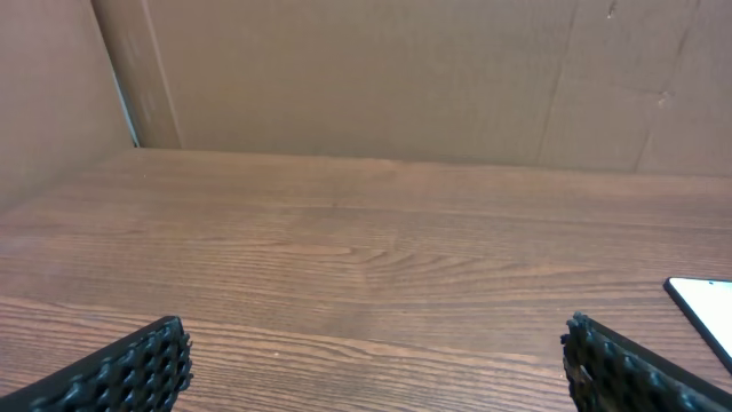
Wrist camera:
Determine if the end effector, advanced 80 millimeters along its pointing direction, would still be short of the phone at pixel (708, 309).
yes

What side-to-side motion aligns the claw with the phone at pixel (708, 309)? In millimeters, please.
292 millimeters right to line up with the phone at pixel (708, 309).

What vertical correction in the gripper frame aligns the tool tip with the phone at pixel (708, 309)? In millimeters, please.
The TCP, moving up or down in the tool frame to center on the phone at pixel (708, 309), needs to go 145 millimeters down.

